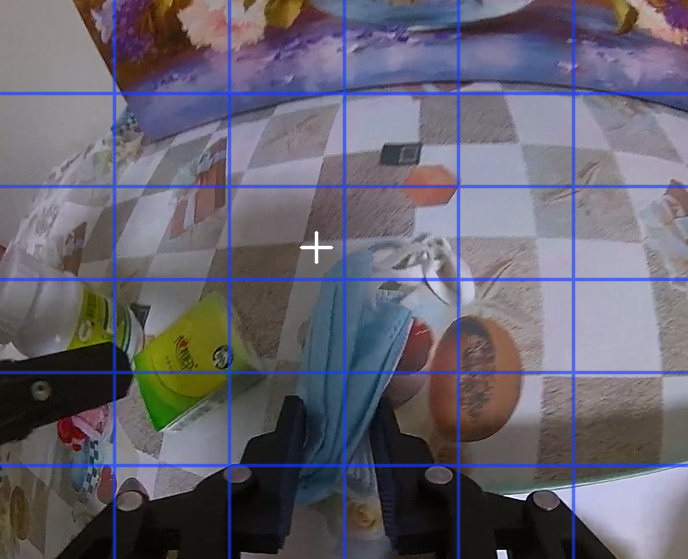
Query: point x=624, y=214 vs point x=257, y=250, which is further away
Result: Point x=257, y=250 is farther.
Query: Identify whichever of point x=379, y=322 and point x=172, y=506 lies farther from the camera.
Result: That's point x=379, y=322.
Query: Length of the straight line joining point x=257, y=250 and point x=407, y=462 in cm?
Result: 15.6 cm
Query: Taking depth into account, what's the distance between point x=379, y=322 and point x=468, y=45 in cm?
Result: Roughly 21.9 cm in a straight line.
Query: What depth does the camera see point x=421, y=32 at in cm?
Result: Around 21.2 cm.
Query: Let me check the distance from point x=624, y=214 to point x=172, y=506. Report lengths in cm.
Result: I get 22.4 cm.
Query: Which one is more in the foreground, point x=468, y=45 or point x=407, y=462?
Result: Point x=407, y=462 is nearer the lens.
